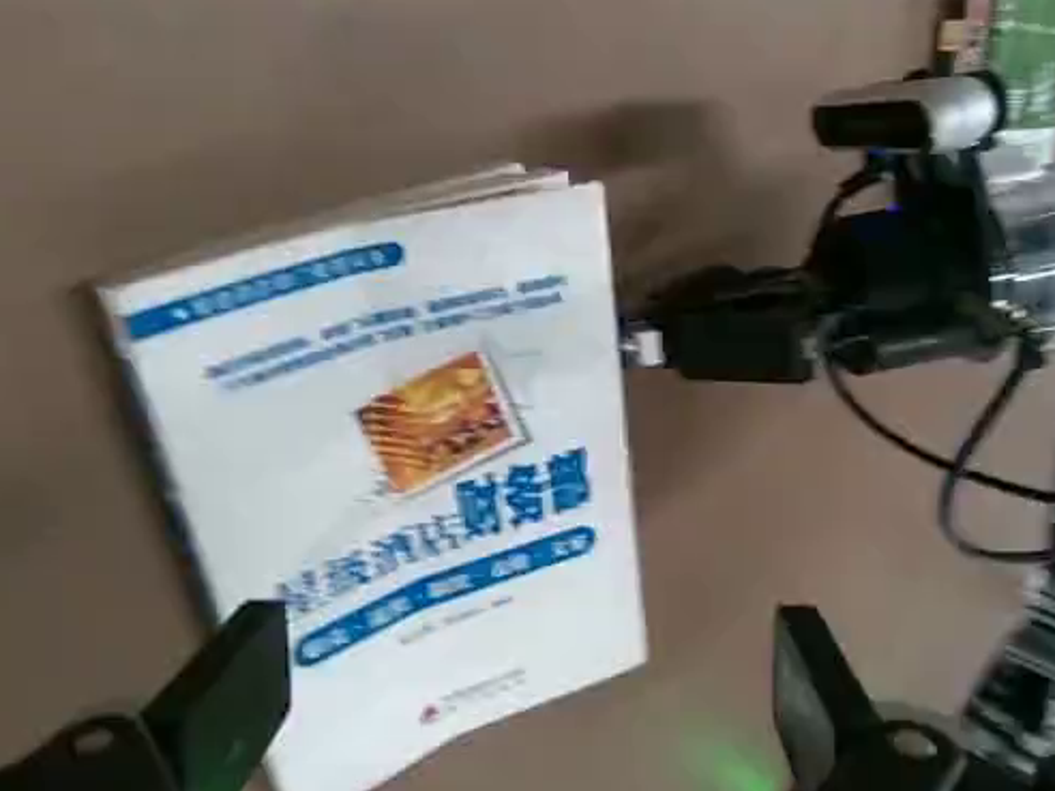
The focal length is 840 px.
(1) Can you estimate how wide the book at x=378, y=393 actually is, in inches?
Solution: approx. 7.1 inches
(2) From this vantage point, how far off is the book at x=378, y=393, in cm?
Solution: approx. 30.5 centimetres
